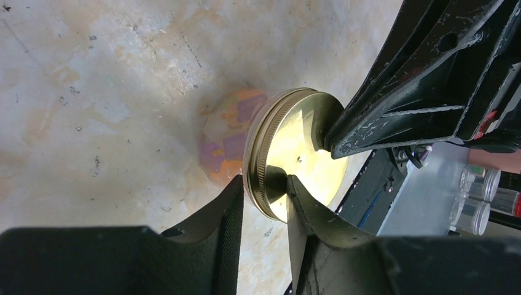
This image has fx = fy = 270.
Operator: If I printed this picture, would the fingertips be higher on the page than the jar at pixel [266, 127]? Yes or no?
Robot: No.
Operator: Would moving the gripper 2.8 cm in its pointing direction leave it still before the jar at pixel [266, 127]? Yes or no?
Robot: No
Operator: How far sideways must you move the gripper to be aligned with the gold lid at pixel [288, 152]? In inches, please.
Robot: 0.5 in to the right, approximately.
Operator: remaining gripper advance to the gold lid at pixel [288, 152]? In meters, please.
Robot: The gold lid at pixel [288, 152]: 0.010 m.
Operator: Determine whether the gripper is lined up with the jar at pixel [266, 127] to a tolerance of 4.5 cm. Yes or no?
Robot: Yes
